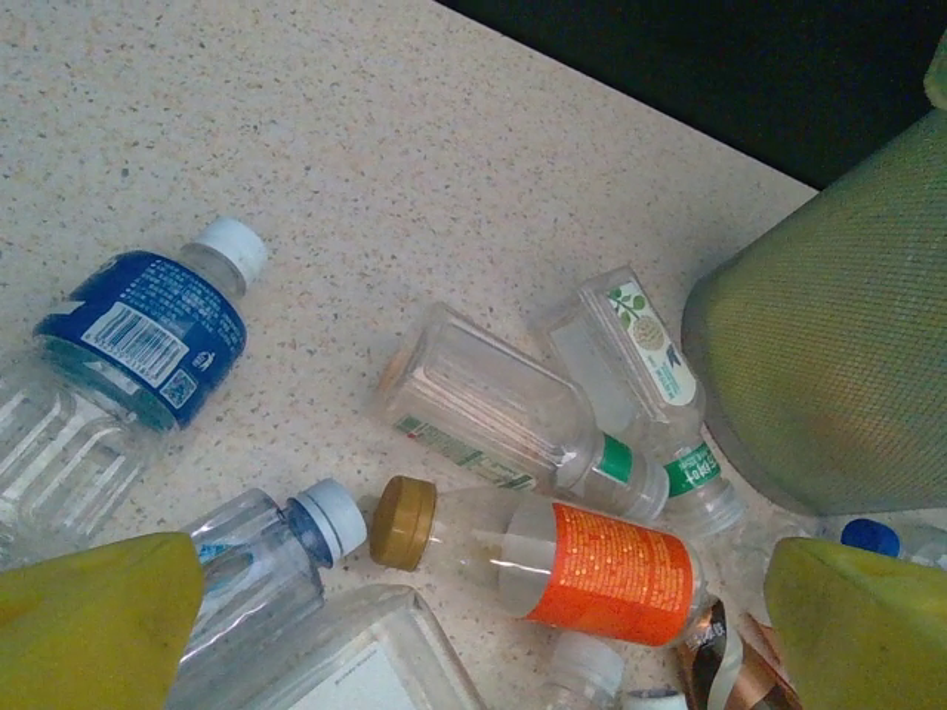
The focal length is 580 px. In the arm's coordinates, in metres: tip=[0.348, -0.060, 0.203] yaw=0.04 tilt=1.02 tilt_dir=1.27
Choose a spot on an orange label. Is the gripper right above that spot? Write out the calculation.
Orange label: pixel (623, 576)
Going straight down, the gripper lands at: (291, 605)
Gap right in the picture ≈ 0.142 m
Gap up in the picture ≈ 0.016 m
Picture right, in the arm's axes = (cos(yaw), sin(yaw)) = (cos(0.04), sin(0.04)) = (0.999, 0.040)
Picture up, in the arm's axes = (-sin(yaw), cos(yaw)) = (-0.040, 0.999)
Move = gap right · picture right + gap up · picture up = 0.142 · (0.999, 0.040) + 0.016 · (-0.040, 0.999) = (0.141, 0.022) m
Goal = tip + move = (0.348, -0.060) + (0.141, 0.022) = (0.489, -0.038) m
Distance to move = √(0.141² + 0.022²) = 0.143 m
Lined up (within 0.02 m)? 0.143 ≥ 0.02, so no
